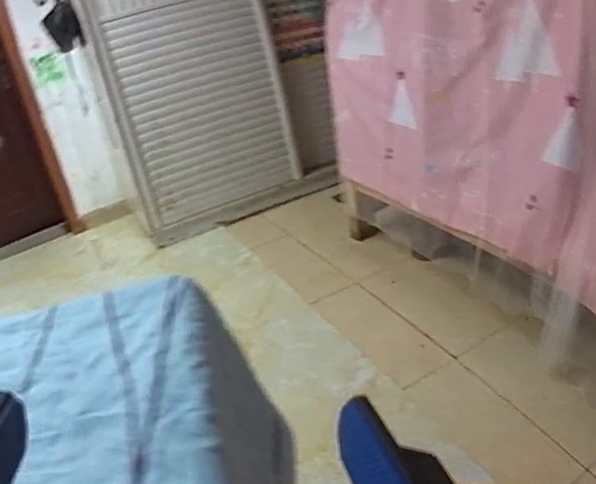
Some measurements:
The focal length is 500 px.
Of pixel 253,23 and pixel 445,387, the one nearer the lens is pixel 445,387.
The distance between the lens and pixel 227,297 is 1.76 m.
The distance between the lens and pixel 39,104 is 2.25 m.
